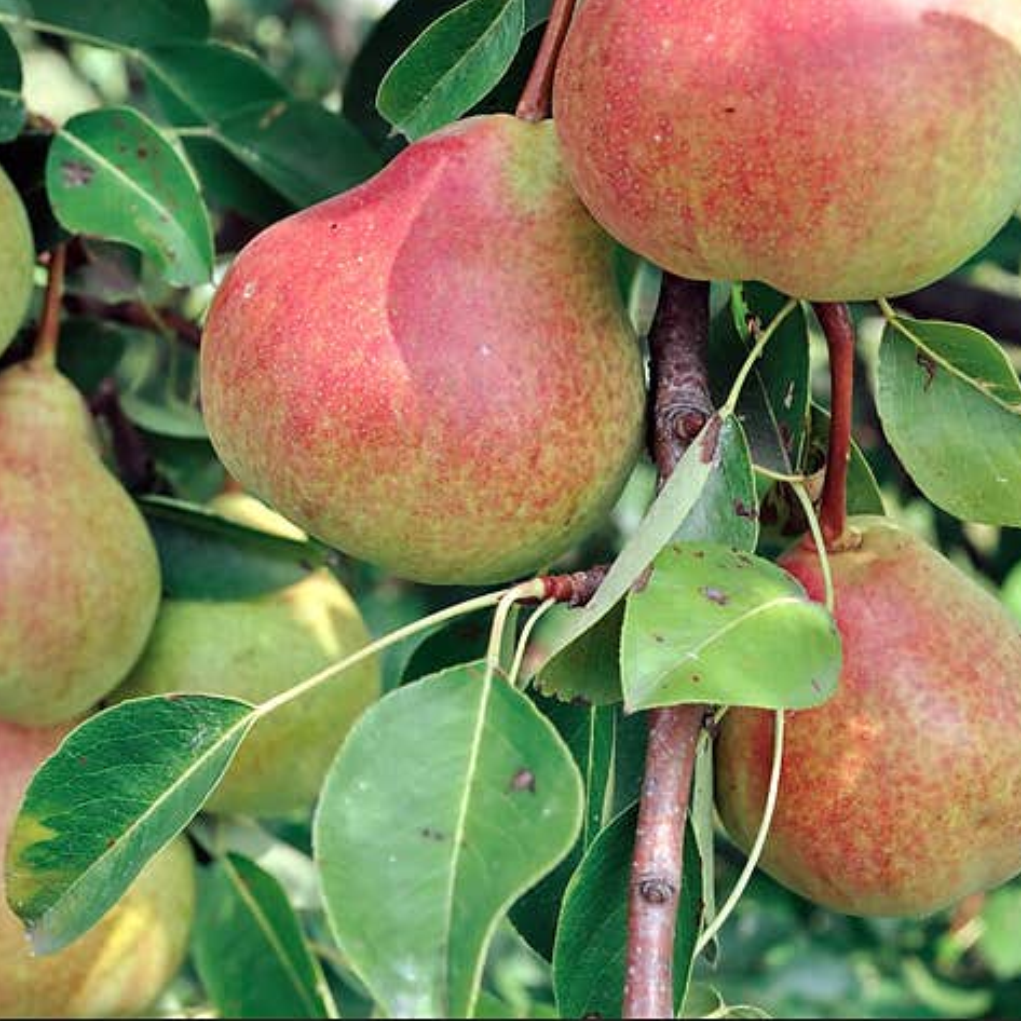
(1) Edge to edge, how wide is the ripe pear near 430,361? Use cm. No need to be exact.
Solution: 8 centimetres
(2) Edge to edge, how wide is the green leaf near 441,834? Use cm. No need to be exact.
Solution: 4 centimetres
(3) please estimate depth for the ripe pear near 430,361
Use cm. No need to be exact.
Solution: 53 centimetres
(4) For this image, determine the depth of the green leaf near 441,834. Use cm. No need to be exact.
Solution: 50 centimetres
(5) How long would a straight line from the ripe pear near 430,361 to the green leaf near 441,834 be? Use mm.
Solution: 85 millimetres
